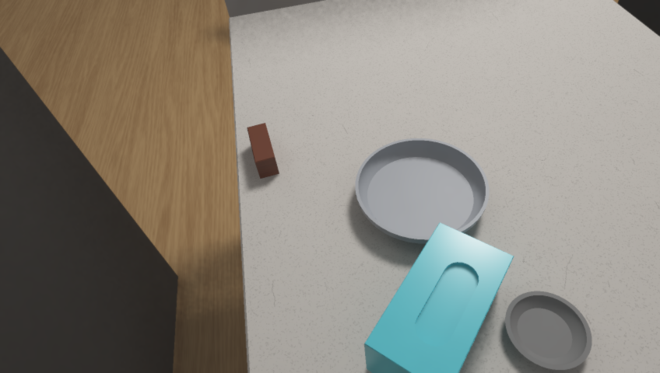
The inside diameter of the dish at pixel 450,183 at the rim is 4 in.
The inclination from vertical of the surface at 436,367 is 90°.
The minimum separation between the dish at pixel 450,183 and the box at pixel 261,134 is 3 in.
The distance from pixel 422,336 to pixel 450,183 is 7 in.
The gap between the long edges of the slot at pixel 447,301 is 1 in.
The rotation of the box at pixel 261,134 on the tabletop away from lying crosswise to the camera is 74°.
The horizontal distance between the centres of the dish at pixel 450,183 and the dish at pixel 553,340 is 6 in.
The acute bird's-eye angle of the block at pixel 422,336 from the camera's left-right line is 56°.
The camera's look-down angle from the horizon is 50°.
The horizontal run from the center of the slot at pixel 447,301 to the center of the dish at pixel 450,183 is 5 in.
